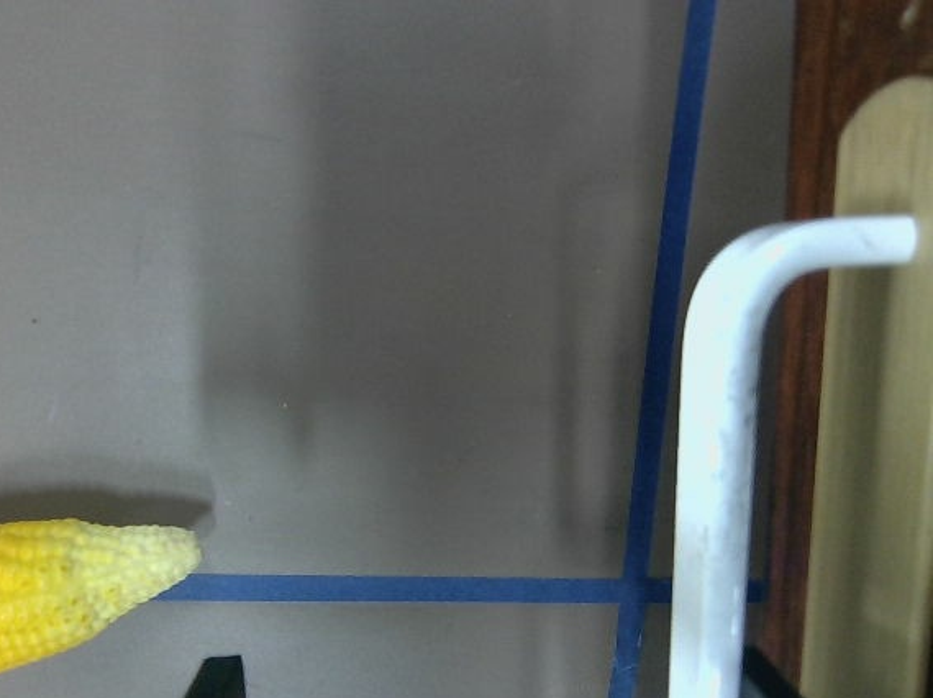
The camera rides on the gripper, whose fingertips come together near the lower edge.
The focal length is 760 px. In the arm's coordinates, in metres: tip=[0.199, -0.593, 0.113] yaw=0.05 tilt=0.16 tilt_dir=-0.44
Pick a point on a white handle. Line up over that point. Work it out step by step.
White handle: pixel (710, 526)
Where the gripper would land: (401, 497)
Offset right in the picture ≈ 0.048 m
Offset up in the picture ≈ 0.032 m, ignoring height (the point only appears below the landing spot because of the viewpoint)
Picture right, in the arm's axes = (cos(yaw), sin(yaw)) = (cos(0.05), sin(0.05)) = (0.999, 0.050)
Picture up, in the arm's axes = (-sin(yaw), cos(yaw)) = (-0.050, 0.999)
Move = offset right × picture right + offset up × picture up = 0.048 × (0.999, 0.050) + 0.032 × (-0.050, 0.999) = (0.046, 0.034) m
New position = tip + move = (0.199, -0.593) + (0.046, 0.034) = (0.245, -0.559) m
Length of the move = √(0.046² + 0.034²) = 0.057 m
Lined up to begin with (within 0.02 m)? 0.057 ≥ 0.02, so no
